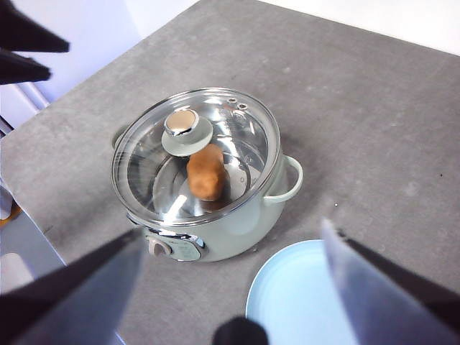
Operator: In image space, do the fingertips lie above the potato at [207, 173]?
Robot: No.
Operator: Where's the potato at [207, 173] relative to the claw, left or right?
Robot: Left!
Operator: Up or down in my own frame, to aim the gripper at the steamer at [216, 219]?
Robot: Shift down.
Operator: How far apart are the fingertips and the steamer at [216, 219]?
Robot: Looks like 26.0 cm.
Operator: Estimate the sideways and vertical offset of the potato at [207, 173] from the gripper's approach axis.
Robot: It's 4.0 cm to the left and 9.8 cm down.
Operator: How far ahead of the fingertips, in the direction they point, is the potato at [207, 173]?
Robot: Looks like 31.7 cm.
